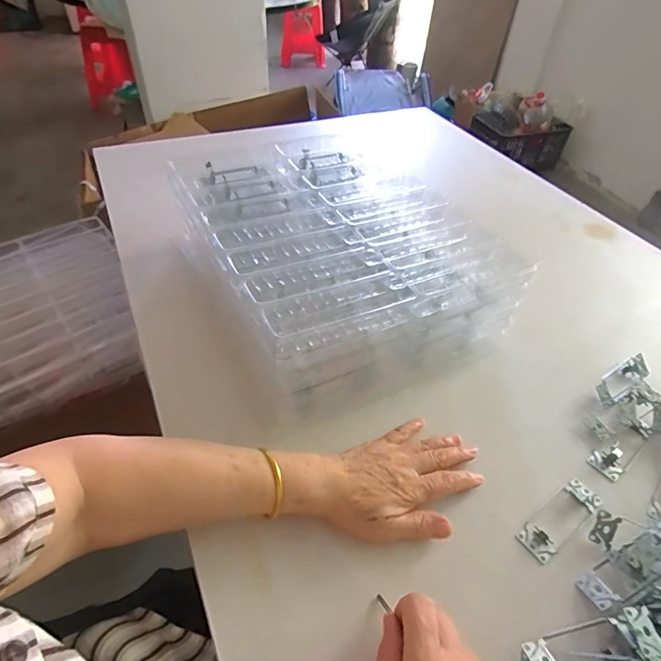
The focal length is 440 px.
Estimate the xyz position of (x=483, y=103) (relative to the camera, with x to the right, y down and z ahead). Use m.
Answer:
(0.845, -1.250, 2.434)

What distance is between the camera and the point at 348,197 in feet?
2.195

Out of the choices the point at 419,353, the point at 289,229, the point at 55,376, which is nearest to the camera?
the point at 419,353

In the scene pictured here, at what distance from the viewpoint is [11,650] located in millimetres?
218

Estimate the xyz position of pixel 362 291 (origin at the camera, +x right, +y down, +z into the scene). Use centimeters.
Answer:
(3.7, -4.6, 51.1)

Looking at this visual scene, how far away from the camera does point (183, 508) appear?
1.242 ft

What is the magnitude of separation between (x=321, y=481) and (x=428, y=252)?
32.4 cm

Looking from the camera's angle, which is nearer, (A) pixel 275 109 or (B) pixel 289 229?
(B) pixel 289 229

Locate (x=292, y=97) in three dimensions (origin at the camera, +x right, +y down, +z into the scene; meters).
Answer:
(-0.158, -0.970, 1.839)

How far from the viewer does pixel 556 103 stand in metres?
2.313

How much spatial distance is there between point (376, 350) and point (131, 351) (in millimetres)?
536

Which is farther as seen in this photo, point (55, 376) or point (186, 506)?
point (55, 376)

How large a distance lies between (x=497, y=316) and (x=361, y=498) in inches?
11.59

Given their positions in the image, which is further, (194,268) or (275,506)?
(194,268)

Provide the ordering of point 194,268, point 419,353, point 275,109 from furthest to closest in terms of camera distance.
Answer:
point 275,109, point 194,268, point 419,353

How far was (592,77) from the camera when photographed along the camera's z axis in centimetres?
218.9

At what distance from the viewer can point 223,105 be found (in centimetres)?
184.6

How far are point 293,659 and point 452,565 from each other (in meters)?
0.170

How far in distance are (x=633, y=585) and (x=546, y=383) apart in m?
0.241

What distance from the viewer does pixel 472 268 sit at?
1.860ft

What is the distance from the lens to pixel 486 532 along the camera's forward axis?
17.77 inches

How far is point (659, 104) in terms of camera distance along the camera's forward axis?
6.834 feet

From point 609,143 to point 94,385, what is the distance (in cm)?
259.1
